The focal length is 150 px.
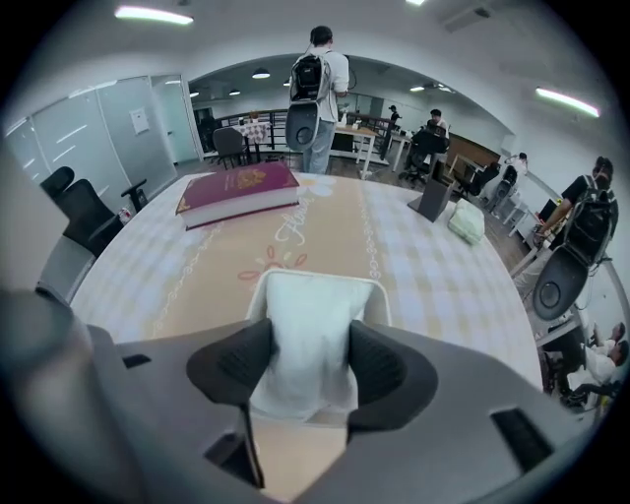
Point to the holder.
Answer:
(383, 294)

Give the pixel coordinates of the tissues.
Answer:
[309,331]

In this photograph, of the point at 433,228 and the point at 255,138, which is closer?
the point at 433,228

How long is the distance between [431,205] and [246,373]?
468mm

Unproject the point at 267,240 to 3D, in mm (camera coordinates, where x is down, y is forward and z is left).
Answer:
(-16, 261, 84)

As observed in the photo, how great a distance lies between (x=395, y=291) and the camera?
0.678 feet

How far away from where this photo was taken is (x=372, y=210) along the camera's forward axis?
0.35 m

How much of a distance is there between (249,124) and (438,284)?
3.23 metres

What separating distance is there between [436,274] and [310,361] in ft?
0.90

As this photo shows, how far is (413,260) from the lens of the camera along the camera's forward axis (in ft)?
0.82

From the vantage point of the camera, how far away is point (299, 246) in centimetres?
25.7

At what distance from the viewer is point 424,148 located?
191.1 cm

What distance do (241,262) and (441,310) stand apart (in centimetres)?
33.1

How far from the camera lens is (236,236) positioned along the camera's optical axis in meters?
0.27

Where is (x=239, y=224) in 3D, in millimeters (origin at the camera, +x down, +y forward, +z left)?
(-50, 288, 154)

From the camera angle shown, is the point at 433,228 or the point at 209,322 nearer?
the point at 209,322

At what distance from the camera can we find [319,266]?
231mm

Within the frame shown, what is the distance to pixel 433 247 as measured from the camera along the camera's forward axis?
0.902ft
